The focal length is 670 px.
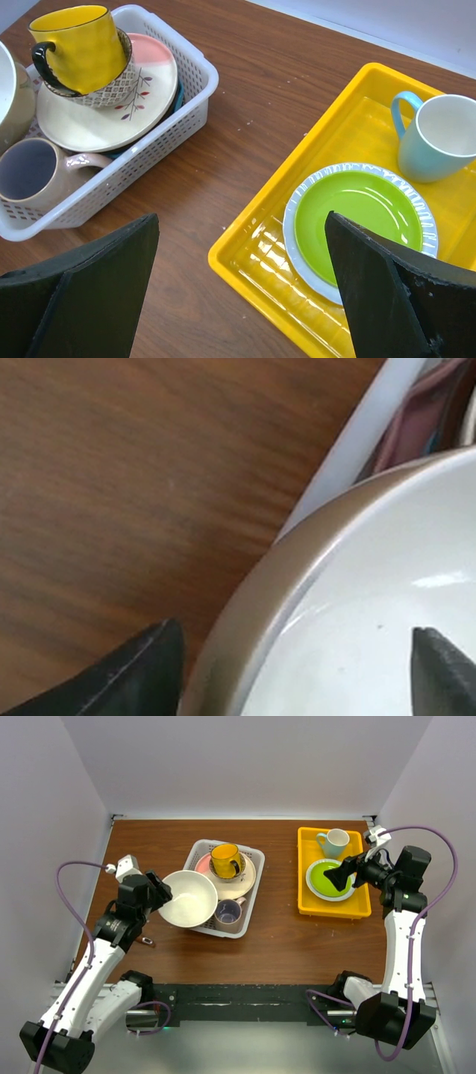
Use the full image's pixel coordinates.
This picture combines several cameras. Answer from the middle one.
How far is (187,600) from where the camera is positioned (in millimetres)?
332

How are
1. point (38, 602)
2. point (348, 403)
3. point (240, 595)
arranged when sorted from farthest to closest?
point (348, 403) > point (38, 602) > point (240, 595)

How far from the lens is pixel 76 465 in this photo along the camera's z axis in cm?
32.5

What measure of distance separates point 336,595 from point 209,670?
7.8 centimetres

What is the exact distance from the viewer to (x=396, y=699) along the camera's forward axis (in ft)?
0.77

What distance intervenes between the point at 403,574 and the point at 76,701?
5.53 inches

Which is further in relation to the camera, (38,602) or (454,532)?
(38,602)

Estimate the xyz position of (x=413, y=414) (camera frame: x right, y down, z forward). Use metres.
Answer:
(0.086, -0.061, 0.320)

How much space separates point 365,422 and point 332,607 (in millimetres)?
78

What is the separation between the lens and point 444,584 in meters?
0.22

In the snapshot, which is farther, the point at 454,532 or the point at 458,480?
the point at 454,532

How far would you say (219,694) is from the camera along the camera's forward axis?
5.27 inches

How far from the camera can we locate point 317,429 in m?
0.36

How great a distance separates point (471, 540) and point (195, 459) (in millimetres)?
168

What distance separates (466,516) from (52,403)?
209mm

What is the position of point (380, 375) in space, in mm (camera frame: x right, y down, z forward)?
(56, -63, 257)

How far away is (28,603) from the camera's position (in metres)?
0.31

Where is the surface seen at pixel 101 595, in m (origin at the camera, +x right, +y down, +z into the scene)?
(-0.062, 0.027, 0.322)

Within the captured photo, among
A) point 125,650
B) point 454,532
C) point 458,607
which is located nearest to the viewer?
point 125,650

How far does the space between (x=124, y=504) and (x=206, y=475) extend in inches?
1.70

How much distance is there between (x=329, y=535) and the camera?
138 mm

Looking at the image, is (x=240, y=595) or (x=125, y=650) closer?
(x=125, y=650)

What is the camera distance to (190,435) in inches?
13.46
